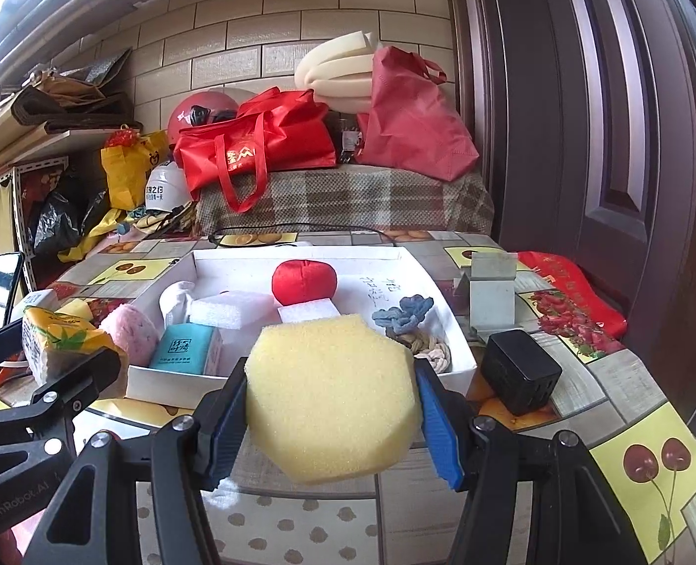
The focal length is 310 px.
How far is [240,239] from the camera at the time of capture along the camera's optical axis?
573 mm

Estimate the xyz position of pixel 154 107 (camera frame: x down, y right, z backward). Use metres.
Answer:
(-0.664, -0.717, -0.836)

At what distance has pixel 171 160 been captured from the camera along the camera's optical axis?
75.4cm

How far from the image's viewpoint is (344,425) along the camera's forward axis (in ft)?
0.287

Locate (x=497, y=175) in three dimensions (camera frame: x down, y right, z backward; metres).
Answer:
(-0.266, 0.375, -0.665)

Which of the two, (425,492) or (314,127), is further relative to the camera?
(314,127)

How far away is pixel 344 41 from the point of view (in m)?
0.569

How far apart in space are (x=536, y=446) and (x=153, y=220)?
0.934 m

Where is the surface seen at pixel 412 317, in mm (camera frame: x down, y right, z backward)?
(28, 52, -243)

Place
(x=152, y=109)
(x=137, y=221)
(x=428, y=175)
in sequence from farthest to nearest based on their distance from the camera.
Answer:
1. (x=152, y=109)
2. (x=137, y=221)
3. (x=428, y=175)

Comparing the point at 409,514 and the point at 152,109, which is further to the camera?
the point at 152,109

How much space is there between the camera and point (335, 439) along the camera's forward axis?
8.5cm

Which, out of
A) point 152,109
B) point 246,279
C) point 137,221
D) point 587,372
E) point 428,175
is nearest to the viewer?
point 587,372

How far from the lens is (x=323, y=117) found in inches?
26.46

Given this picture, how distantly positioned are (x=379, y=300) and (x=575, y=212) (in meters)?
0.595

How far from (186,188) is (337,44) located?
57.1 cm

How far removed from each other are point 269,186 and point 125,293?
0.416 meters

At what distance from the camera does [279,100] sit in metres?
0.639

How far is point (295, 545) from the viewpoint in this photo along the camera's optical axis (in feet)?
0.366

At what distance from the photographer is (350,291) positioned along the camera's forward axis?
0.364m

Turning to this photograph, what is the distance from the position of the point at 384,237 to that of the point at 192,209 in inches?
21.55

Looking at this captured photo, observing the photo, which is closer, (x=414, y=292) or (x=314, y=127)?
(x=414, y=292)

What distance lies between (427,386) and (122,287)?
0.474 meters
